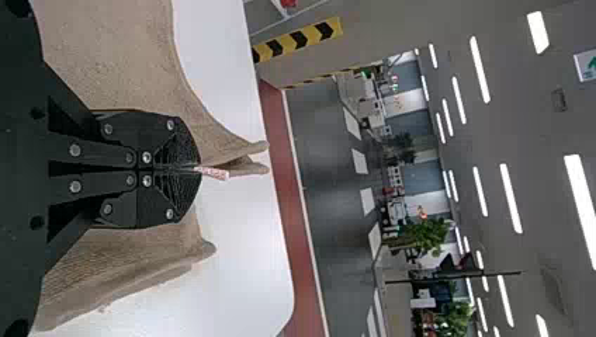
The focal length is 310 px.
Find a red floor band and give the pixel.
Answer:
(291, 202)

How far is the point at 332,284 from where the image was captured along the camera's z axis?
353.7 centimetres

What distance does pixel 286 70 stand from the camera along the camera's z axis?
2608mm

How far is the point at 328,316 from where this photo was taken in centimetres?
317.2

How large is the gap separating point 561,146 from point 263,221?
4200 mm

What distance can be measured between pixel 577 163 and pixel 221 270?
4049 millimetres

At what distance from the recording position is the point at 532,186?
4.503 meters

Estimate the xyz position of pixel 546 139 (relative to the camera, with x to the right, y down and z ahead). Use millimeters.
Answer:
(3029, -343, 3760)

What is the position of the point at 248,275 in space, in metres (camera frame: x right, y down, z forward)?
(-0.072, 0.145, 0.404)

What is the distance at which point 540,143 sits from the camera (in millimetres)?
3931

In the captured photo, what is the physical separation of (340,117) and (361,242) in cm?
256.3

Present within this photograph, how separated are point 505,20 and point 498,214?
5.574 meters

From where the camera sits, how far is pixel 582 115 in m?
2.920

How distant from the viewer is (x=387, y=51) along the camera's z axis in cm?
254.8

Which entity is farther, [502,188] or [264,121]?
[502,188]

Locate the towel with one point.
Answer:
(104, 56)

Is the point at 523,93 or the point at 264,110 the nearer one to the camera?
the point at 264,110

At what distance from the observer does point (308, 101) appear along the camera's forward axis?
13.872 feet

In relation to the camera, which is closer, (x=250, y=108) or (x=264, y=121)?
(x=250, y=108)
